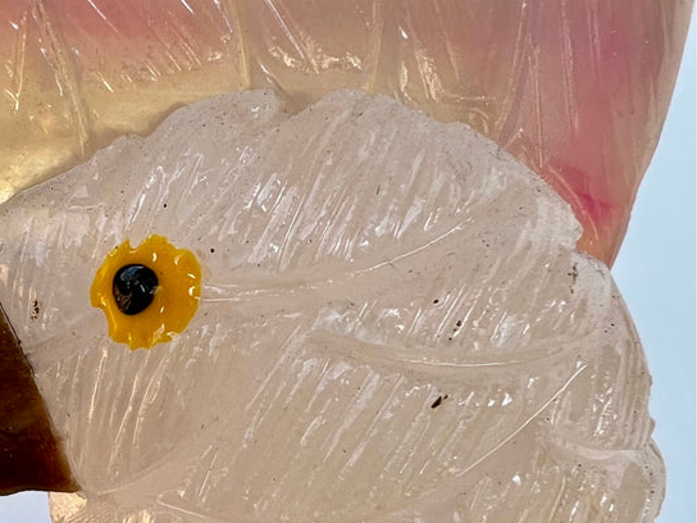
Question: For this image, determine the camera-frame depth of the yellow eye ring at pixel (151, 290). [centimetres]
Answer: 15.7

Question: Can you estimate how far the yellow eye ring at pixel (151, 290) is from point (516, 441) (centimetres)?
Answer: 4.1

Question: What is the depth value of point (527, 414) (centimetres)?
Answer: 15.7

